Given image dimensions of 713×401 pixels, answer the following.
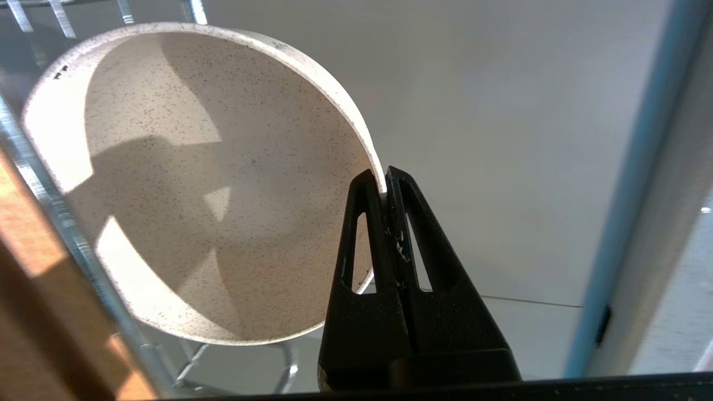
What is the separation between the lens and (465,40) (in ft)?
0.632

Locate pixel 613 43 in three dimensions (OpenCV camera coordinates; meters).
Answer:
(0.128, -0.080, 0.177)

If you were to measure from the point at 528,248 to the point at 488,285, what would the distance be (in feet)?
0.150

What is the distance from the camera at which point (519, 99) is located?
0.202m

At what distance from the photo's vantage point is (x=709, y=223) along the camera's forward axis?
0.194m

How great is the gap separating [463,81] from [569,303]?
0.611ft

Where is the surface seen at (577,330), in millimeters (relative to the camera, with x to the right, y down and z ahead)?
(174, 99, 280)

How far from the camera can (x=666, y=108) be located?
188 mm

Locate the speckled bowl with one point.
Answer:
(184, 184)

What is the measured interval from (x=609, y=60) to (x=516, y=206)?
0.096m

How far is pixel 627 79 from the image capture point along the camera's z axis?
7.23 inches

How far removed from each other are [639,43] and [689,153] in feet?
0.212

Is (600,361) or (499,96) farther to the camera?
(600,361)

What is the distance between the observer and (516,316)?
0.286 meters

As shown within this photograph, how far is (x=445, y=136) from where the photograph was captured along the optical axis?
225 mm

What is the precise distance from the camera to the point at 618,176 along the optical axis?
21.0cm
